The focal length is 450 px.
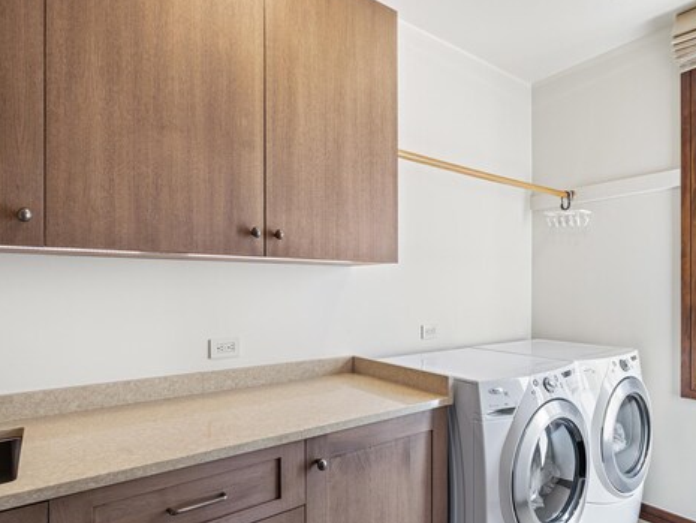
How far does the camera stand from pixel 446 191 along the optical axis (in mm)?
2587

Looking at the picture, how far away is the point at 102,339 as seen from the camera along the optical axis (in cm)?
160

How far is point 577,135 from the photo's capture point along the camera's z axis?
282cm

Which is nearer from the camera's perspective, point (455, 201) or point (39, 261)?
point (39, 261)

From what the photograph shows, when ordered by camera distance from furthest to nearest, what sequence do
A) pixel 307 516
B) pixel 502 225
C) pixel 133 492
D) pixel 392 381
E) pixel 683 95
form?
pixel 502 225
pixel 683 95
pixel 392 381
pixel 307 516
pixel 133 492

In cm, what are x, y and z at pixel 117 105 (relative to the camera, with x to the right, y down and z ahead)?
(-63, -43, 130)

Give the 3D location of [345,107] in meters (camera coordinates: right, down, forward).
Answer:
(-0.01, -0.58, 1.73)

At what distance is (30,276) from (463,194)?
210cm

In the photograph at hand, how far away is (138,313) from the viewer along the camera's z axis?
5.46ft

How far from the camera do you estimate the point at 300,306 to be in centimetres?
203

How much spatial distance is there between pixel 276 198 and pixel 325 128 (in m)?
0.34

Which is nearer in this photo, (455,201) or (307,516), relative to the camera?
(307,516)

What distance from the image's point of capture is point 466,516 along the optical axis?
161 cm

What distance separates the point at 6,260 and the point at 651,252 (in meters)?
2.91

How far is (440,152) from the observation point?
2.58 meters

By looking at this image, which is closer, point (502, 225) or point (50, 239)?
point (50, 239)

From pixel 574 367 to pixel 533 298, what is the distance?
1186mm

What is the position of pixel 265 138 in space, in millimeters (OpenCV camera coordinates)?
(-269, -408, 1543)

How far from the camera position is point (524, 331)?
2.99 m

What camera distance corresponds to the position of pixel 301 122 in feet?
5.33

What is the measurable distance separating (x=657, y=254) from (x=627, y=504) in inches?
52.2

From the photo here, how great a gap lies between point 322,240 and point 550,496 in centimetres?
143

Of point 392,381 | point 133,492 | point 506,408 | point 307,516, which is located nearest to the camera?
point 133,492
